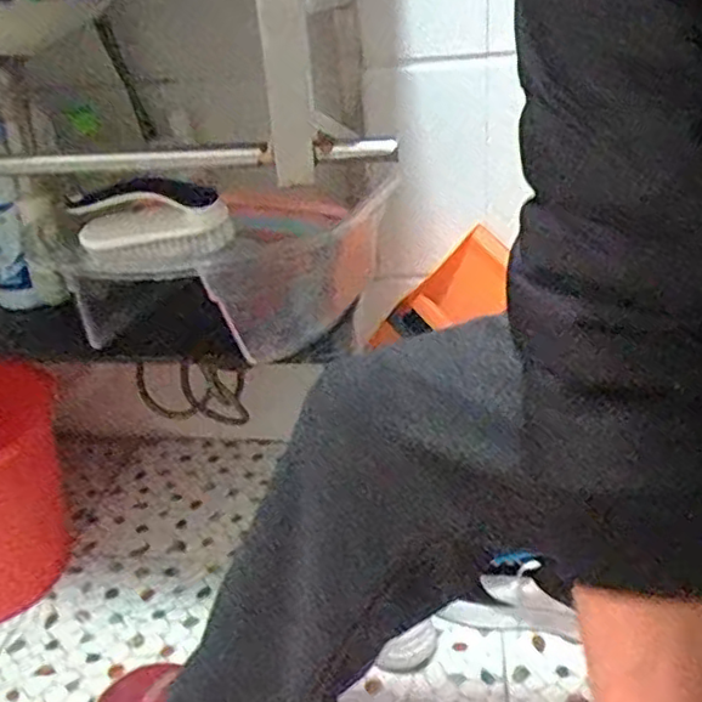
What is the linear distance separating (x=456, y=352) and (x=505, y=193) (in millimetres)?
659

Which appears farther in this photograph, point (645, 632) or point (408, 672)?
point (408, 672)

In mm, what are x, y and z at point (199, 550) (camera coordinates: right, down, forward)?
(-210, 278, 1019)

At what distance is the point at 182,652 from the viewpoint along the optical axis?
856mm

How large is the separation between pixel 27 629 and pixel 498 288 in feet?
2.559

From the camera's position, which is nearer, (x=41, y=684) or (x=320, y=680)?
(x=320, y=680)

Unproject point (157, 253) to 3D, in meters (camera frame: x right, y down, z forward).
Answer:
(-0.165, -0.084, 0.626)

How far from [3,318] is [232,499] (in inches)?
16.40

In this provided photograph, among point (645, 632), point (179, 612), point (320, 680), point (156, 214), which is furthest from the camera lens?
point (179, 612)

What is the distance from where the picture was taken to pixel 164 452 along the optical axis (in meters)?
1.206

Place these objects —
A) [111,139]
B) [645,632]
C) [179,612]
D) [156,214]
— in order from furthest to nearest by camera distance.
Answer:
[111,139] → [179,612] → [156,214] → [645,632]

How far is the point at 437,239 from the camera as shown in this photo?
1.003 m

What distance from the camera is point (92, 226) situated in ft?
2.079

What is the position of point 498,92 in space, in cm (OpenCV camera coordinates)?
(19.5, -34.1, 96.6)

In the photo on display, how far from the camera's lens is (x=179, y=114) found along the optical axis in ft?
3.409

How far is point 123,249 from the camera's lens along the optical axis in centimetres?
62.4

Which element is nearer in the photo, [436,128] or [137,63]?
[137,63]

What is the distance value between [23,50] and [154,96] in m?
0.251

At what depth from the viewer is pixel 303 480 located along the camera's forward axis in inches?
19.93

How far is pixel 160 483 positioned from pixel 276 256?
24.00 inches

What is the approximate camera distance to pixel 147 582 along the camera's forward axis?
3.164ft

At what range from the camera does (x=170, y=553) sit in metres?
1.018

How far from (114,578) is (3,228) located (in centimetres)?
46.8
